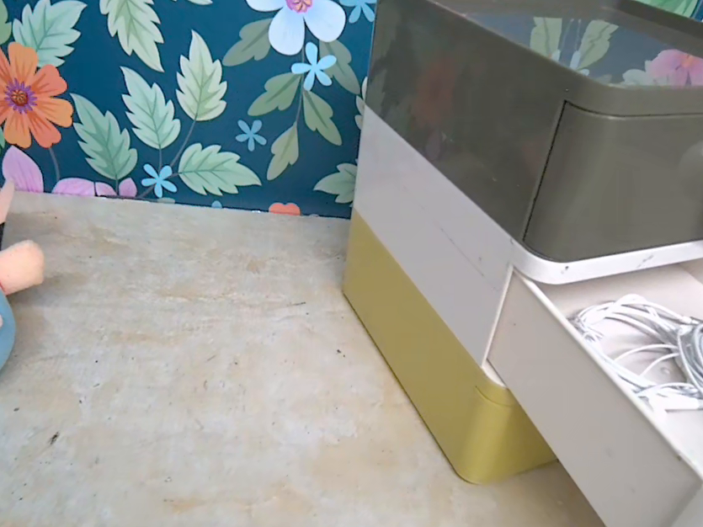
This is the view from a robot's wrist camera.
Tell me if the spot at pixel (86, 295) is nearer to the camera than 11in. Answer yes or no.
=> no
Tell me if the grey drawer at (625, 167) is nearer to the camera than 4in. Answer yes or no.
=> no
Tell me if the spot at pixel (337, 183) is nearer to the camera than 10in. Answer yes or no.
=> no
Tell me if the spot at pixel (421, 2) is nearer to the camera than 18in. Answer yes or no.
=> yes
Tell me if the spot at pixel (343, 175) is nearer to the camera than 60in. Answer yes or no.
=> yes
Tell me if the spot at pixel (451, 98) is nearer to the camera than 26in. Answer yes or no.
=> yes
